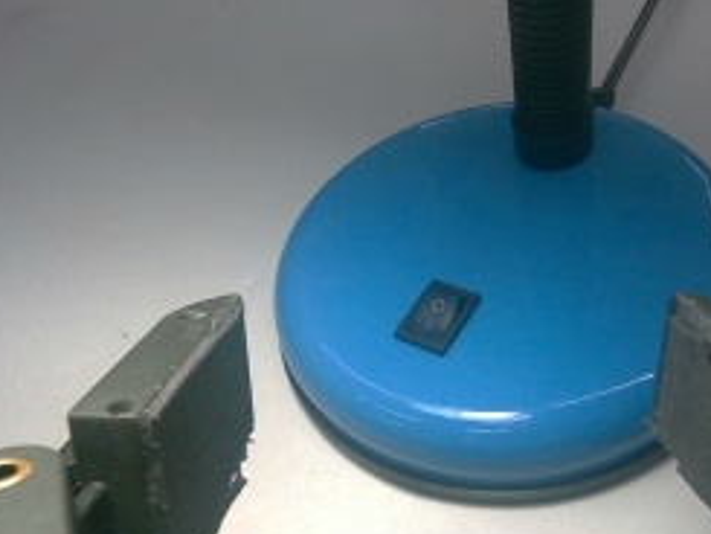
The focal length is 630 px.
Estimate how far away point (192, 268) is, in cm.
23.1
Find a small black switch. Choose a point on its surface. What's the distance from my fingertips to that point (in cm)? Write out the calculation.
Where the fingertips would meet: at (457, 390), depth ~ 11.2 cm
Small black switch: at (442, 311), depth ~ 16.4 cm
Forward = object depth - fingertip depth = 16.4 - 11.2 = 5.2 cm
Right of the fingertips ~ 0.0 cm
Down from the fingertips ~ -1.7 cm
Straight-line distance = sqrt(forward**2 + right**2 + down**2) = sqrt(5.2**2 + 0.0**2 + (-1.7)**2) = 5.5 cm
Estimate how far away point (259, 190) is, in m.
0.252
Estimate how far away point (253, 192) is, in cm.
25.1
